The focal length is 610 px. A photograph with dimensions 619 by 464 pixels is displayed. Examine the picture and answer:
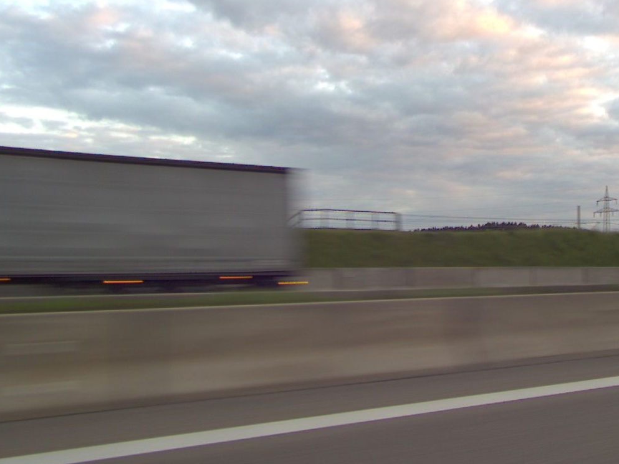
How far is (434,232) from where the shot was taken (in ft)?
113

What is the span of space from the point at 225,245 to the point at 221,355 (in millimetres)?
12049

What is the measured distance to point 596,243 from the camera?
1494 inches

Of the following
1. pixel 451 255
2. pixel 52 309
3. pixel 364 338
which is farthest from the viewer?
pixel 451 255

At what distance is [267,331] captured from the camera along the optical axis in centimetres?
632

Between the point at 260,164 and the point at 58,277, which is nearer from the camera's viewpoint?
the point at 58,277

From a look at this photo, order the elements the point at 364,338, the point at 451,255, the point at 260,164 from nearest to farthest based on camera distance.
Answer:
the point at 364,338
the point at 260,164
the point at 451,255

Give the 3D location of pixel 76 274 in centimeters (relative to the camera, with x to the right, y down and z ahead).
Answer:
(-572, 106, 1691)

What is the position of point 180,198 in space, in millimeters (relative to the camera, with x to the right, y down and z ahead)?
(-3433, -868, 17843)

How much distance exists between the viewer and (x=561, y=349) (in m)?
7.34

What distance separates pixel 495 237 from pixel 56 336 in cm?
3272

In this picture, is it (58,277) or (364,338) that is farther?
(58,277)

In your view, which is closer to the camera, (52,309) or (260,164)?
(52,309)

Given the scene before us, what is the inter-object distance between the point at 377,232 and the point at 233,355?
27485 millimetres

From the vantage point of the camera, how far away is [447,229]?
3522 centimetres

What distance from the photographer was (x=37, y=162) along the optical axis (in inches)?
660

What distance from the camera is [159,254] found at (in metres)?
17.5

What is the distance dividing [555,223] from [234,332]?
36929 millimetres

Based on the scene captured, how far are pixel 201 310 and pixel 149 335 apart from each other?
490mm

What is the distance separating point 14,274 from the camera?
1692 cm

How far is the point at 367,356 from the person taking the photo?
258 inches

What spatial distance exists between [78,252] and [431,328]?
12.3 meters

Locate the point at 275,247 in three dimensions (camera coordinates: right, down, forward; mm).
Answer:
(-941, 442, 18562)
